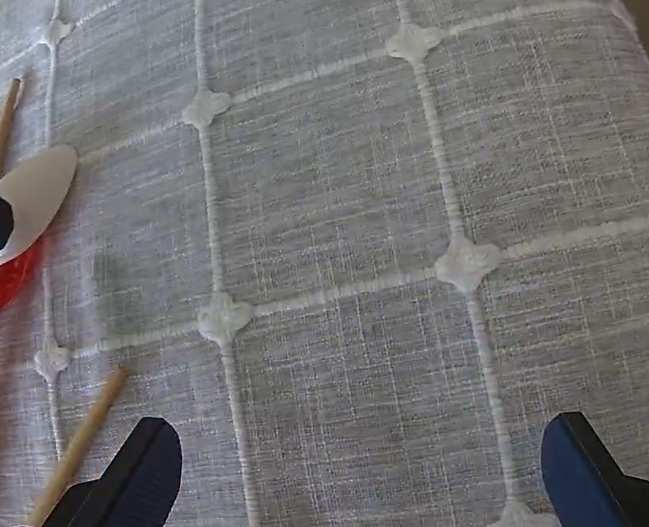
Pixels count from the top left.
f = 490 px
In the actual world, the white spoon at (41, 195) is how far from pixel (153, 210), in m? Use a full sentence.
A string stretched from the white spoon at (41, 195) to pixel (153, 210) would measure 0.050m.

How far is pixel (242, 426) located from pixel (400, 290), in m? Use a full sentence.
In the real scene, pixel (242, 426) and pixel (400, 290) are separated by 0.060m, point to point.

From the camera's point of view, how much farther is the white spoon at (41, 195) than pixel (400, 290), in m? Use a full sentence.
With pixel (400, 290) set to zero depth, the white spoon at (41, 195) sits at 0.041m.

How far is pixel (165, 468) to pixel (74, 5), in m? Use a full sentence.
The segment joining pixel (165, 468) and pixel (74, 5) has a length of 0.210m.

what is distance of pixel (165, 468) to the camera
(in m) Use a full sentence.
Looking through the camera, pixel (165, 468) is about 0.105m away.

Less than 0.09m between the lens and pixel (242, 426)?
no

